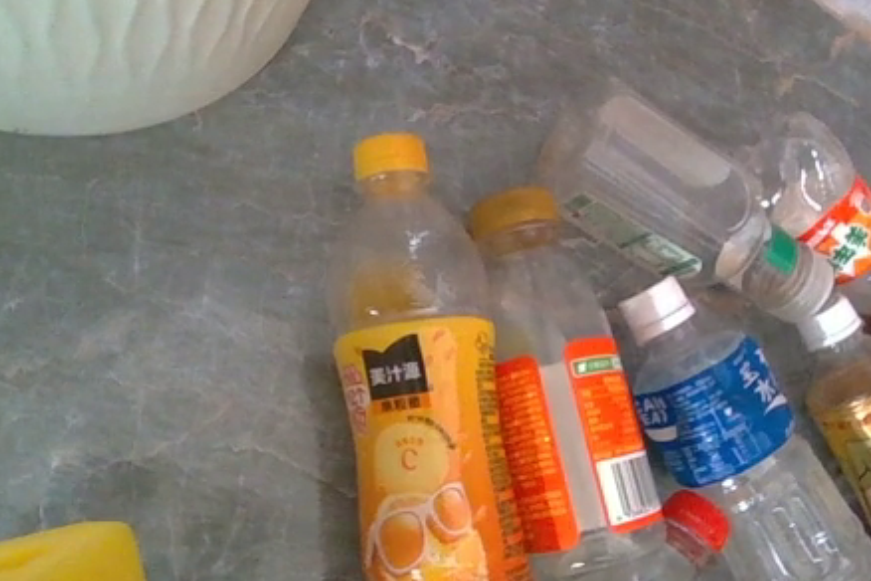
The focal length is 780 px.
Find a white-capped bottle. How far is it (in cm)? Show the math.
Pixel: (712, 408)
Edges: (680, 485), (794, 419)
Size in the image = sqrt((794 - 680)^2 + (485 - 419)^2) = 132 px
Physical size: about 5.8 cm
Depth = focal length * physical size / size in the image = 780 * 5.8 / 132 = 34.3 cm
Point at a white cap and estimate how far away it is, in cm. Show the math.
Pixel: (661, 309)
Edges: (629, 325), (687, 294)
Size in the image = sqrt((687 - 629)^2 + (325 - 294)^2) = 66 px
Physical size: about 3.0 cm
Depth = focal length * physical size / size in the image = 780 * 3.0 / 66 = 35.5 cm
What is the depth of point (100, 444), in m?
0.281
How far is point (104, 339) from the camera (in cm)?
29.1
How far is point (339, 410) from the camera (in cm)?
32.2
